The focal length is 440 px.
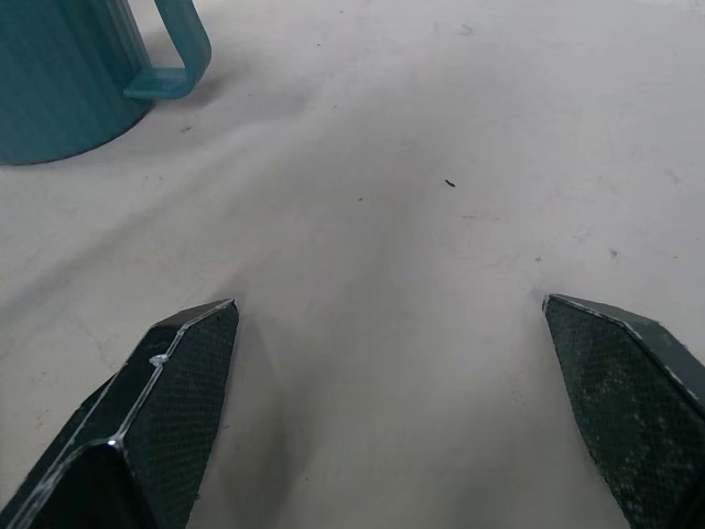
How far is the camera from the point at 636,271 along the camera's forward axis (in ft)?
0.360

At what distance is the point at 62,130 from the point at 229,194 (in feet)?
0.209

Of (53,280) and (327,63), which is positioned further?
(327,63)

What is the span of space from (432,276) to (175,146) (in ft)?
0.318

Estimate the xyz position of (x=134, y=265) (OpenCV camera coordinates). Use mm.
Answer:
(-57, 0, 116)

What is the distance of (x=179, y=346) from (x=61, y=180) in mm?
104

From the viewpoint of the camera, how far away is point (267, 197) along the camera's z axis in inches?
5.08

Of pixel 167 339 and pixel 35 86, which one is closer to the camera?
pixel 167 339

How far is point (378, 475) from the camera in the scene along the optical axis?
84 mm

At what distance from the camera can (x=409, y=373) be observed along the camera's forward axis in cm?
9.5

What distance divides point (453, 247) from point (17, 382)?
0.357ft

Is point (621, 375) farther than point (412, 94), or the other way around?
point (412, 94)

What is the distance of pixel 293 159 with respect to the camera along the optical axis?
0.138 meters

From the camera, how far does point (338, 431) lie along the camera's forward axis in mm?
88

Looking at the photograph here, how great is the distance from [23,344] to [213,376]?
0.057 m

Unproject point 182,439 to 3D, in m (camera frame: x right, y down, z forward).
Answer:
(-0.026, 0.028, 0.068)

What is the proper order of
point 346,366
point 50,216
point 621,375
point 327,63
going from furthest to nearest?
point 327,63 > point 50,216 > point 346,366 > point 621,375

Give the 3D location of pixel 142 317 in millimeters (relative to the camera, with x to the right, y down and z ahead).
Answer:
(-51, 13, 107)

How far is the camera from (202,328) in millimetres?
79

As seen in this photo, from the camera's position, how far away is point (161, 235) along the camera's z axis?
122 millimetres

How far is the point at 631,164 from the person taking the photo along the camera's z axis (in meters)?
0.133

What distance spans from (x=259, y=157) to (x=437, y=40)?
0.101 meters

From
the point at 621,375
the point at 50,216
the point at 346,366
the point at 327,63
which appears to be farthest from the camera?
the point at 327,63
